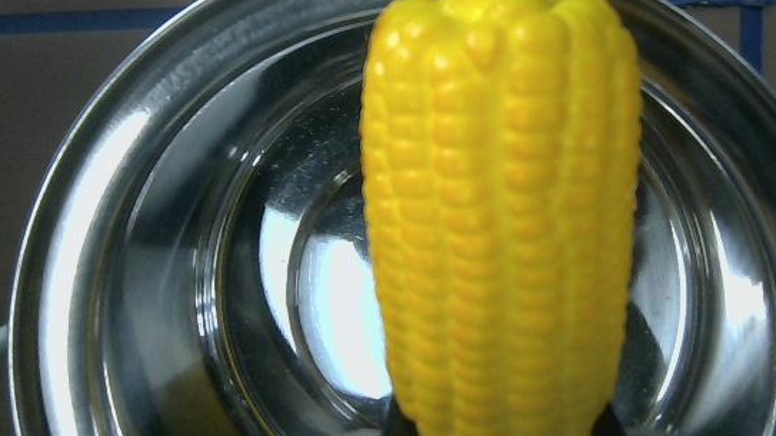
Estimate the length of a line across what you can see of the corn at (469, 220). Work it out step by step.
Real span: about 5.1 cm
Edge pixels: (364, 215), (631, 228)
Span in pixels = sqrt((631 - 364)^2 + (228 - 215)^2) = 267 px
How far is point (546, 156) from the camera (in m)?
0.113
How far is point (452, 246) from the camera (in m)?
0.118
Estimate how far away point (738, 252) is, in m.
0.199
